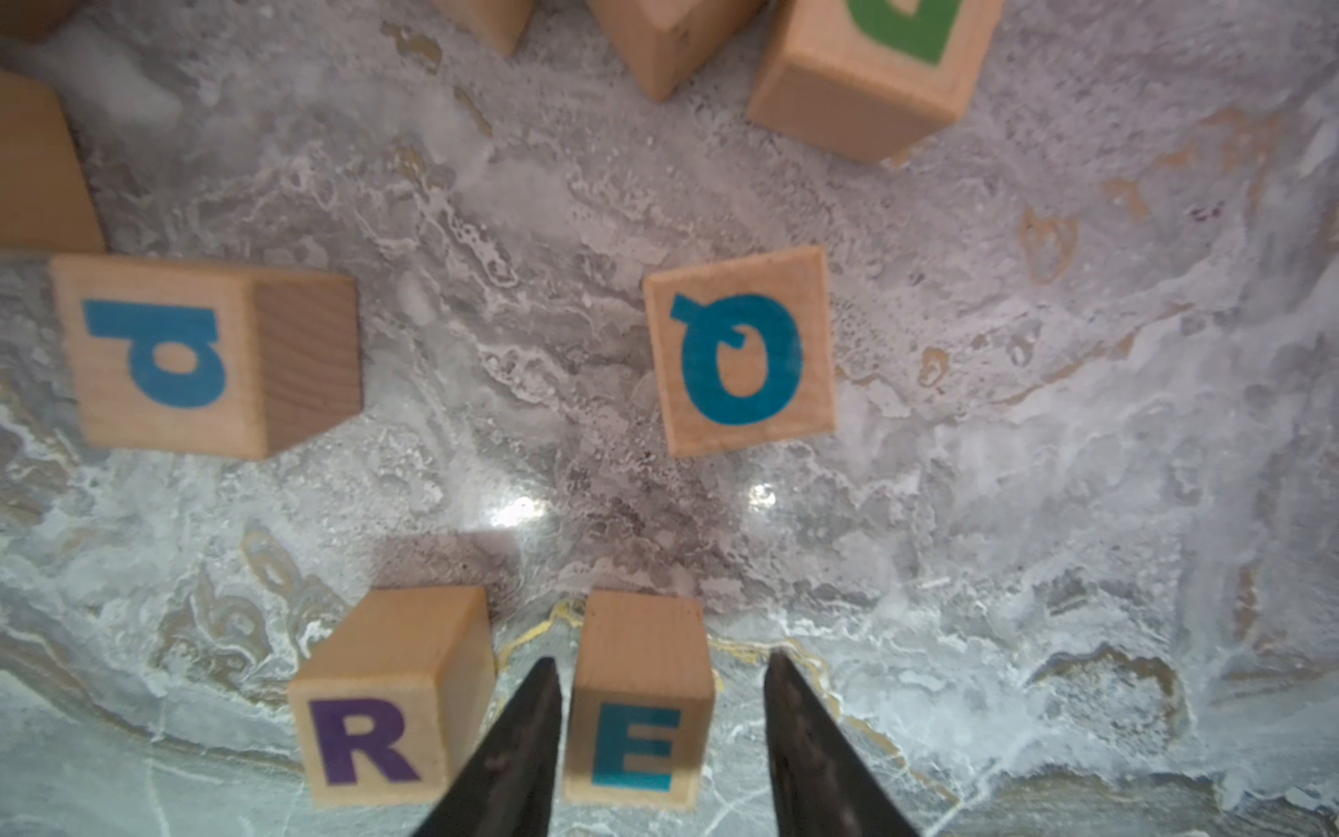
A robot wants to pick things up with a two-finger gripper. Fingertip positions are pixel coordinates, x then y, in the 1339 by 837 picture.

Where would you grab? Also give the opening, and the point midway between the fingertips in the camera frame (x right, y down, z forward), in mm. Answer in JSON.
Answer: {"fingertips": [[600, 363], [846, 319]], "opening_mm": 53, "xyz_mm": [12, -14, 100]}

